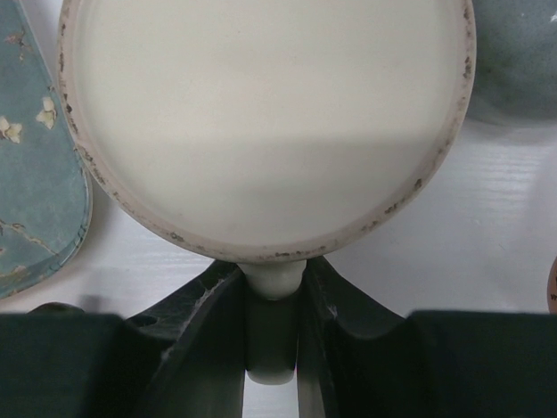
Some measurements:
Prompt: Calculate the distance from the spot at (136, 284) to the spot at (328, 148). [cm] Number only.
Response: 15.4

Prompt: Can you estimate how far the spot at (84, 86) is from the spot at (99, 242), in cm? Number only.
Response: 13.1

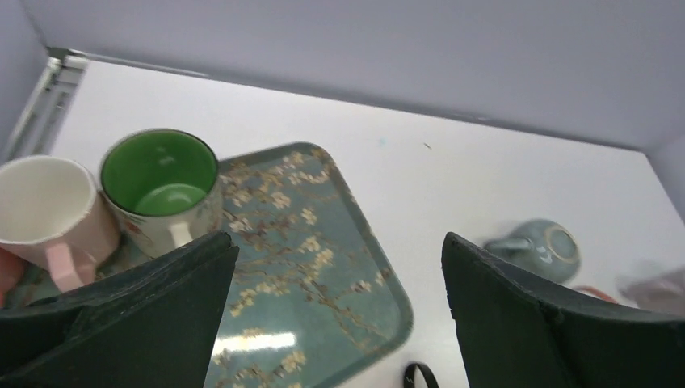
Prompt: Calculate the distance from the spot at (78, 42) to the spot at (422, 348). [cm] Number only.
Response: 63.6

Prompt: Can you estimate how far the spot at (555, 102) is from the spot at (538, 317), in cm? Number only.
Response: 71.1

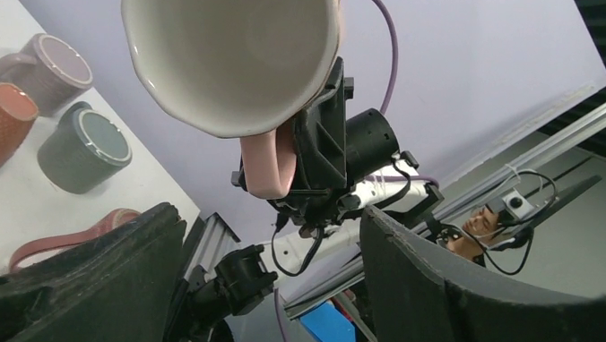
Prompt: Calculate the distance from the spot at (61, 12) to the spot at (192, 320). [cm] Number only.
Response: 66.2

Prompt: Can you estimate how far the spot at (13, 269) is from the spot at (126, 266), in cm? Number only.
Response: 39.4

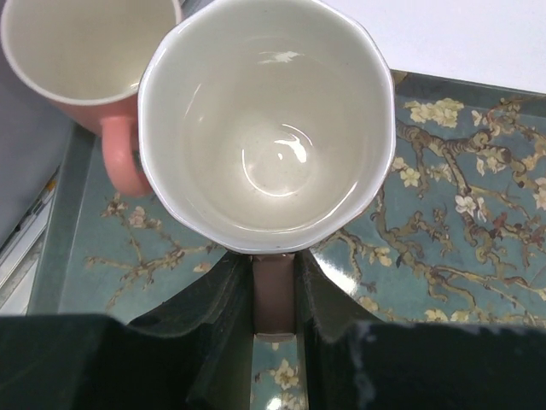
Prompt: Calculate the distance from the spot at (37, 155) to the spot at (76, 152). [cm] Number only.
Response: 3.5

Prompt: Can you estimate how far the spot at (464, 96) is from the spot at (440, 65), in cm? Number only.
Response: 3.2

